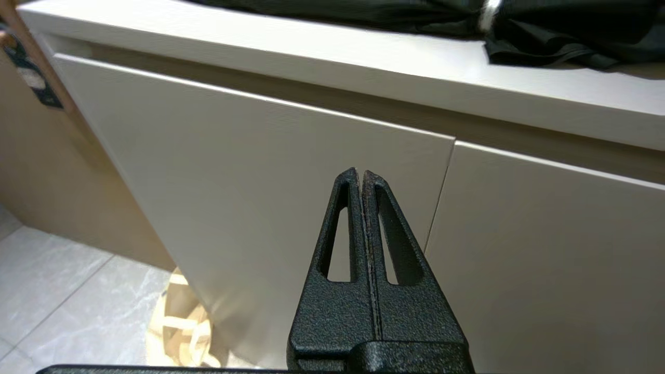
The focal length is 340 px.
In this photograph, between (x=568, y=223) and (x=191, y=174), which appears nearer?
(x=568, y=223)

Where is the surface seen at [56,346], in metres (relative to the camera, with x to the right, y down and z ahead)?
(-0.739, 0.413, 0.892)

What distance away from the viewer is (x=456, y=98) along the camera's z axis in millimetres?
238

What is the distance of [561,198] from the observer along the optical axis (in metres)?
0.25

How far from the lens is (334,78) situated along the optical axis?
264 mm

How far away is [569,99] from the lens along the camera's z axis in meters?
0.21

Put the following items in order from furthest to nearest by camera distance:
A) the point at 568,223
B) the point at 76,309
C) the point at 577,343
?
the point at 76,309, the point at 577,343, the point at 568,223

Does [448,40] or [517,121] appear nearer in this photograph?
[517,121]

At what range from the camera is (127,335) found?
0.90 metres

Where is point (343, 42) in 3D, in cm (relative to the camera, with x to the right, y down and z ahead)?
(0.9, -12.3, 27.7)

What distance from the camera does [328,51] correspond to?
0.27 metres

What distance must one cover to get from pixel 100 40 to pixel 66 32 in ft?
0.15

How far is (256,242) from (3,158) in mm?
925

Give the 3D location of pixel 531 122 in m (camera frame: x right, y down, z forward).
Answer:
(0.136, -0.047, 0.229)

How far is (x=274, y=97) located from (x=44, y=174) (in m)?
0.93

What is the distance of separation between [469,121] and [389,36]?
0.10 meters

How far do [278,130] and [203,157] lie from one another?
125 millimetres

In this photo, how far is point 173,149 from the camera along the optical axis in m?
0.41

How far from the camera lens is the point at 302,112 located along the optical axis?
0.30 meters

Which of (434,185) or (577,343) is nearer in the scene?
(434,185)

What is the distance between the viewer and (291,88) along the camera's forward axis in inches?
11.50

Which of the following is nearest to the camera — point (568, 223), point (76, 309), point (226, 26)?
point (568, 223)

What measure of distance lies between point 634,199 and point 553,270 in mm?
96
